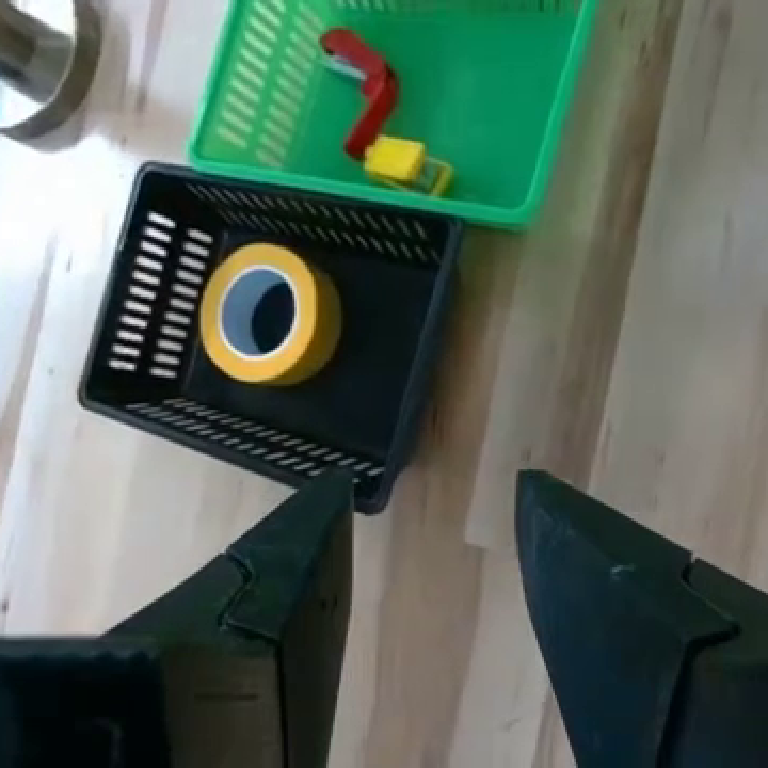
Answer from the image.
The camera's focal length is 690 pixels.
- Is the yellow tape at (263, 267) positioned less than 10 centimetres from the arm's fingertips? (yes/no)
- no
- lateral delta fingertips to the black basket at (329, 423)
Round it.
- left by 3 centimetres
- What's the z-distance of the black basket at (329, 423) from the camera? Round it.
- 31 centimetres
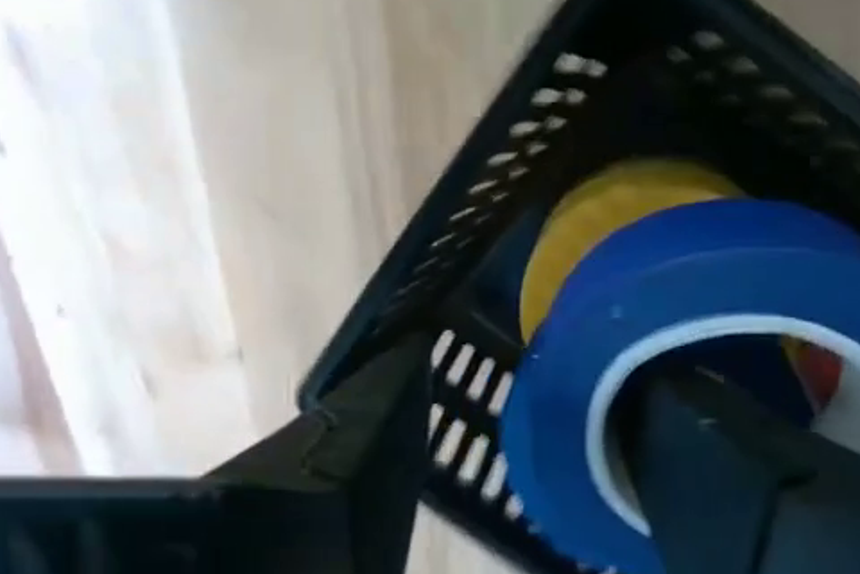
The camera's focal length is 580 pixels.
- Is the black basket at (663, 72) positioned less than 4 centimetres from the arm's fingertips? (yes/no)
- no
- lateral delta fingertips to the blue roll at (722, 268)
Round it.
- right by 2 centimetres
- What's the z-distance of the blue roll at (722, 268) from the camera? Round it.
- 7 centimetres
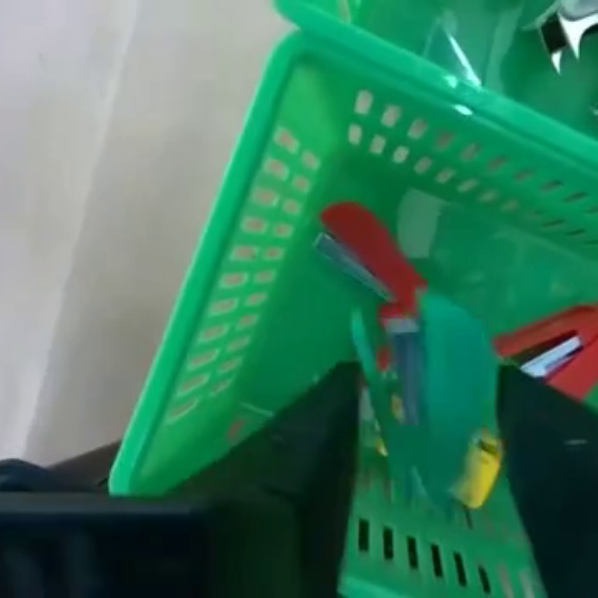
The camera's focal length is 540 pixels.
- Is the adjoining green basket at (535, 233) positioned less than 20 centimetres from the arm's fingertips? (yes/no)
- yes
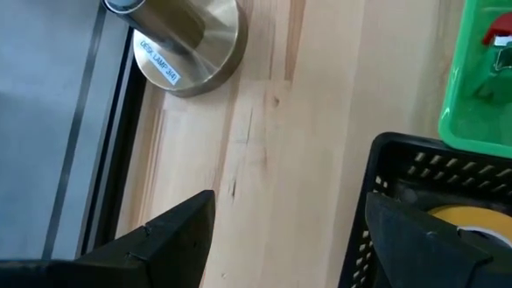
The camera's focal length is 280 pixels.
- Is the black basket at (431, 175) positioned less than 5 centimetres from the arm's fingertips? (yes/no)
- no
